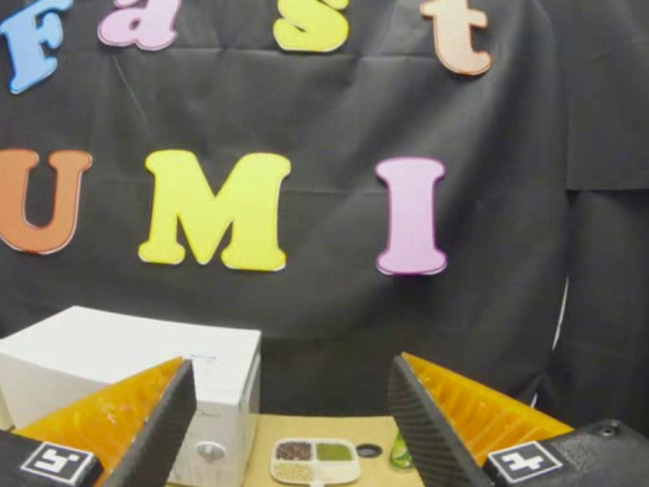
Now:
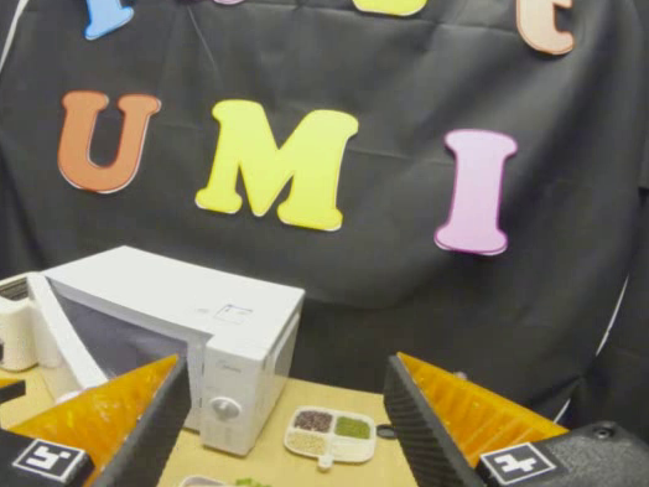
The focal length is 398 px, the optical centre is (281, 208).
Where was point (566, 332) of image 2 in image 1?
[519, 333]
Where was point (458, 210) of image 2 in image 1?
[396, 235]
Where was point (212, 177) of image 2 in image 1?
[152, 230]
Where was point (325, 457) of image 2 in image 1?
[315, 483]
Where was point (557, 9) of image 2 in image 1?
[474, 29]
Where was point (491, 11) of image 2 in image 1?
[409, 39]
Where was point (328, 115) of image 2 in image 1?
[261, 158]
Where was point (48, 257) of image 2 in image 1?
out of view
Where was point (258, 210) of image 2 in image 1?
[202, 258]
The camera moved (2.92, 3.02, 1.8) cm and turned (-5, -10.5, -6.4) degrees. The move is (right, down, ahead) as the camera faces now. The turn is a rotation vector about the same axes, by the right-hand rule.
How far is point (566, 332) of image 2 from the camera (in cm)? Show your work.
Match in image 1: (519, 333)
Lens distortion: too large to triangulate
Estimated depth ≈ 77.0 cm
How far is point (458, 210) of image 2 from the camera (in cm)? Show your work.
Match in image 1: (396, 235)
Lens distortion: too large to triangulate
Estimated depth ≈ 83.0 cm
